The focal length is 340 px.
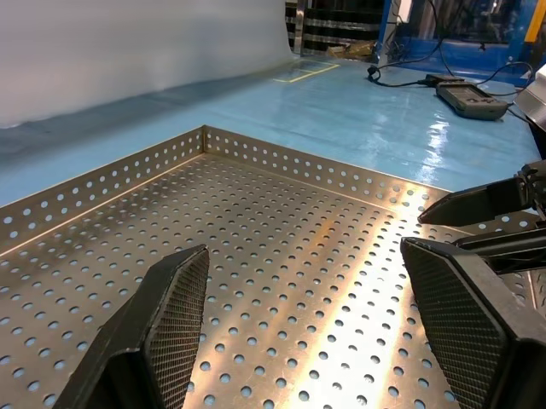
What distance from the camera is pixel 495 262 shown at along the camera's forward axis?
198 millimetres

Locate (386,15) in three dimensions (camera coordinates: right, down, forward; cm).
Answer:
(38.5, -66.3, 114.6)

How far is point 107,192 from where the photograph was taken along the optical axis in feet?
1.097

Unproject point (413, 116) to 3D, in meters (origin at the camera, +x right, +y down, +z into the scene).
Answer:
(0.284, -0.188, 0.687)

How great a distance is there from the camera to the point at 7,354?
0.644 ft

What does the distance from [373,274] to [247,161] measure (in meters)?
0.223

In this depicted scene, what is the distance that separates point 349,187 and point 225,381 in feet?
0.813

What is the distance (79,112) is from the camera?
1.883 ft

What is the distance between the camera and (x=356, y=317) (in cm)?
23.9

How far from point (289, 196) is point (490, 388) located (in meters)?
0.313

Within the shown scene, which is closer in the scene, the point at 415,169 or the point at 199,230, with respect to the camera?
the point at 199,230

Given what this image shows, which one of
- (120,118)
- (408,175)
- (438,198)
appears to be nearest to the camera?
(438,198)

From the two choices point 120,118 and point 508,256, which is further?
point 120,118

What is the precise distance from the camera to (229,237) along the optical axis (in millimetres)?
305

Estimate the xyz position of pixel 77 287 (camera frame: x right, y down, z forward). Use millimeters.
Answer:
(-144, 58, 244)

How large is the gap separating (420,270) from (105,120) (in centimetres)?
57.5

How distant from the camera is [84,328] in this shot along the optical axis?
214 millimetres

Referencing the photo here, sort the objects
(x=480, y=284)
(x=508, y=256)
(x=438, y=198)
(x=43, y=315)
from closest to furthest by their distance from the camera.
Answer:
(x=480, y=284) < (x=508, y=256) < (x=43, y=315) < (x=438, y=198)

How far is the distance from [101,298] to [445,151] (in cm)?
51.4

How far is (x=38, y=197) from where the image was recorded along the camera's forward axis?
278 mm

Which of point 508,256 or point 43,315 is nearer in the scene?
point 508,256

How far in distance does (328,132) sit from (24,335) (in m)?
0.485

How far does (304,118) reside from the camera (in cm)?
62.3
